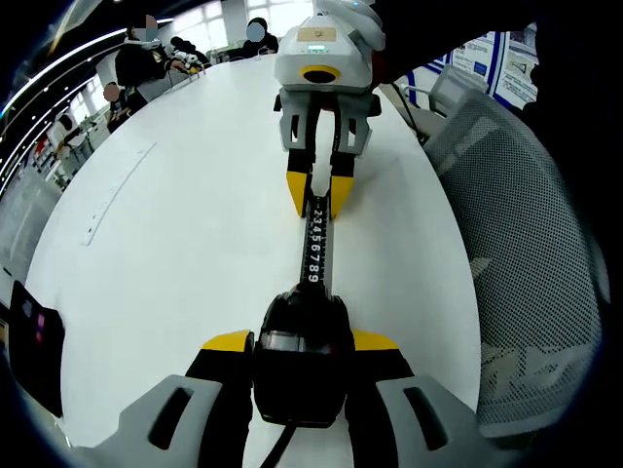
[request] Say the depth of the tape measure at (301, 363). Round it. Answer in a sentence.
[reply] The depth of the tape measure at (301, 363) is 3 inches.
[request] I'm trying to figure out if point (238, 306) or point (430, 101) is closer to the camera. Which? Answer in a sentence.
[reply] Comparing how far point (238, 306) and point (430, 101) are from the camera, the nearer is point (238, 306).
[request] How far is point (351, 121) from me, looking through this camera? Round it. Answer in a sentence.
[reply] Point (351, 121) is at a depth of 7 inches.
[request] Compute the depth of point (254, 78) in camera coordinates. Round it. Answer in a sentence.
[reply] The camera's distance to point (254, 78) comes out to 25 inches.
[request] Need the farther of point (137, 165) and point (371, 155) from the camera. Answer in a sentence.
[reply] Of the two, point (137, 165) and point (371, 155), the farther is point (137, 165).
[request] How far apart are the tape measure at (301, 363) and point (430, 101) in real space, point to point? Round it. Answer in a sentence.
[reply] Taking depth into account, the tape measure at (301, 363) and point (430, 101) are 73 inches apart.
[request] What's the spatial distance between point (371, 155) and point (351, 121)? Round it. Tell me briefly.
[reply] Straight-line distance, point (371, 155) to point (351, 121): 5 inches.
[request] How far do you reckon point (329, 149) is from point (238, 306)? Round it. Answer in a sentence.
[reply] The vector from point (329, 149) to point (238, 306) has a length of 10 inches.
